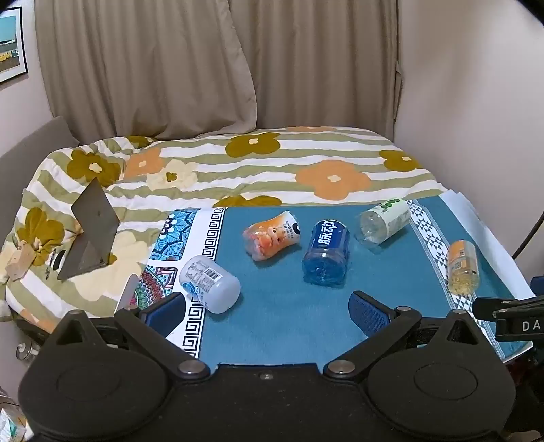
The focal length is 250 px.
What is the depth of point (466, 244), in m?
0.340
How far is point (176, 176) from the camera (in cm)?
105.1
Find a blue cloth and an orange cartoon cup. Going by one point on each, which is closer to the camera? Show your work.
Blue cloth: at (282, 320), depth ≈ 34.4 cm
Orange cartoon cup: at (265, 238), depth ≈ 39.1 cm
Comparison: 34.4 < 39.1
Closer: blue cloth
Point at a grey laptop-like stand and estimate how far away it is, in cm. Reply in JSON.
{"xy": [87, 255], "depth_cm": 69.5}
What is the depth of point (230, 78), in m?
1.149
